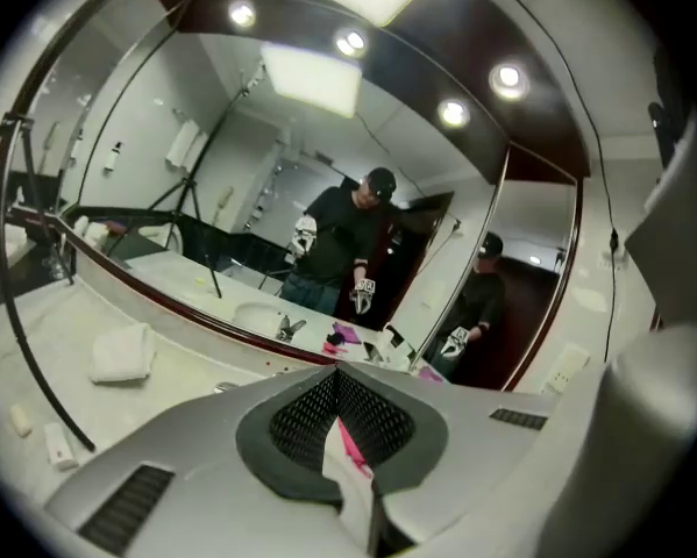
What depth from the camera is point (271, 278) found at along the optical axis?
2.459 meters

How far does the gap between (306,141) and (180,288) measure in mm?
1888

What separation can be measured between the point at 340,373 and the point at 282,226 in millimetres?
2457

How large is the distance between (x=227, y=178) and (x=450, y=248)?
6.599 feet

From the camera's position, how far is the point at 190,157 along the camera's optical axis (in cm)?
93.6

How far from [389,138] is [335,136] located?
55.1cm

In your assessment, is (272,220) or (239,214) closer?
(239,214)

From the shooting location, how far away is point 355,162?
5.499 feet

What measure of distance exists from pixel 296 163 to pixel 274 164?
0.382 metres

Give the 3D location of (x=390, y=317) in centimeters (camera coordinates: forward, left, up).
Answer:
(127.8, -31.2, -29.0)

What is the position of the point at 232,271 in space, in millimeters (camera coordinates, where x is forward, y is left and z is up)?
(2004, 1507, 92)

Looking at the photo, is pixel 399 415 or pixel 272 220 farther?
pixel 272 220

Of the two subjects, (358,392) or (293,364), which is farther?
(293,364)

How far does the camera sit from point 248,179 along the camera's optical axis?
1.430 m

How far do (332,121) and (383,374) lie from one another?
1.736 meters

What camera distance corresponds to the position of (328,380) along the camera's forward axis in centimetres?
9.6

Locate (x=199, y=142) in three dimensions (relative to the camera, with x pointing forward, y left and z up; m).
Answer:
(0.935, 1.236, 1.156)

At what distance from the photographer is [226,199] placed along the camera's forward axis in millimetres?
1407

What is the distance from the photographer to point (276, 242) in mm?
2300

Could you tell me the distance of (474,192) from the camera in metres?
0.932

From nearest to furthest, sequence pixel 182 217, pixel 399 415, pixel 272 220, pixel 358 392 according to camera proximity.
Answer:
pixel 399 415 < pixel 358 392 < pixel 182 217 < pixel 272 220

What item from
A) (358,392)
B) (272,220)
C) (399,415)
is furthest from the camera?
(272,220)

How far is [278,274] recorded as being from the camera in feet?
8.091
